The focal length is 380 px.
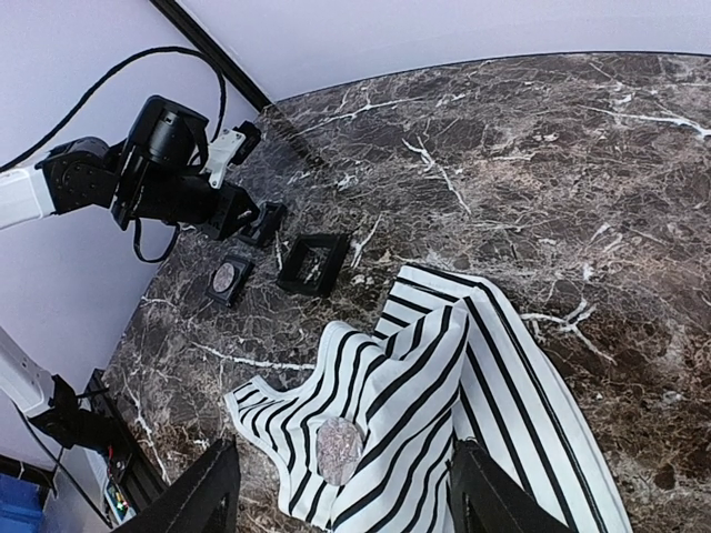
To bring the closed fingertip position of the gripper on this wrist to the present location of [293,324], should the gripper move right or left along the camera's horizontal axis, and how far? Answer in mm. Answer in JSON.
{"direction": "left", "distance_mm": 57}

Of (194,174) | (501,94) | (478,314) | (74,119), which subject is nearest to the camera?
(478,314)

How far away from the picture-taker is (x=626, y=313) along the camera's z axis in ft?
0.752

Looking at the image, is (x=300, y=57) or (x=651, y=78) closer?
(x=651, y=78)

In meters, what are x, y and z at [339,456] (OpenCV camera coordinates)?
(-0.004, 0.114, 0.210)

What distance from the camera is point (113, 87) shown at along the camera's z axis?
613mm

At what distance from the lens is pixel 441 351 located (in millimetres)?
231

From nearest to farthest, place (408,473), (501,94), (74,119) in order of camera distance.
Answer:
1. (408,473)
2. (501,94)
3. (74,119)

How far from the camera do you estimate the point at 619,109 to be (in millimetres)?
309

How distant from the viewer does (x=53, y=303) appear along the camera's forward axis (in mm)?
582

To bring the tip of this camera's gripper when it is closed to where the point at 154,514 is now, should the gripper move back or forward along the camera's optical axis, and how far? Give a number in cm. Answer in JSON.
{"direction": "back", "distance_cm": 3.9}

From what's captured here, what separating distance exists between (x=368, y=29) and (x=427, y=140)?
267 millimetres

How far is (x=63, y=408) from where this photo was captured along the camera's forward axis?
419 millimetres

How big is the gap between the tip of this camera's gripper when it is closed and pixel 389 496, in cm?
12.3

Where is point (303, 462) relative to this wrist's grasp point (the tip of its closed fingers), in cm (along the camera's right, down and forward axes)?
(-3.4, 10.7, 18.7)

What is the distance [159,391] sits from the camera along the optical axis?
1.616 feet

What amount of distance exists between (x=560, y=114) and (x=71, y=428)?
764mm

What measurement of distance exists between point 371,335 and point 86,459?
60.1 cm

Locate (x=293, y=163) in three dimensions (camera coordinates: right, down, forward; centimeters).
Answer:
(-8.3, -16.7, 59.5)

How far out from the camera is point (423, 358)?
8.74 inches

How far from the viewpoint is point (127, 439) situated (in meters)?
0.470

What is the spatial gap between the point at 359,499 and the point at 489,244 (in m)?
0.240

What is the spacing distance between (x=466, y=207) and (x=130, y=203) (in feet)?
1.107

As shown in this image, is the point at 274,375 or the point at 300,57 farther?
the point at 300,57

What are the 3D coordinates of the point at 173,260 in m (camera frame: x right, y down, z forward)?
(-0.326, -0.013, 0.673)

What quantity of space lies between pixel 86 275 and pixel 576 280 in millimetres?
778
